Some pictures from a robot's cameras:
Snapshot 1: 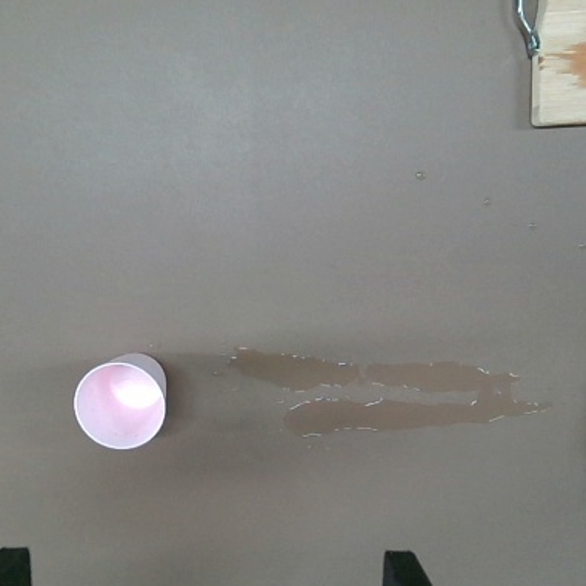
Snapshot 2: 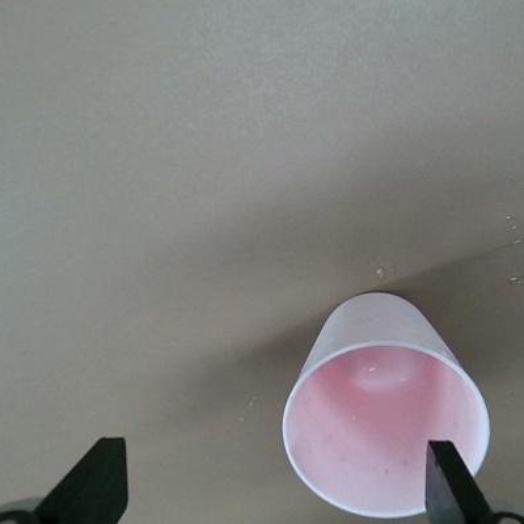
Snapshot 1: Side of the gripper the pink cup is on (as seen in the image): left
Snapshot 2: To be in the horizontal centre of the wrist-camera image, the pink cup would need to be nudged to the left.
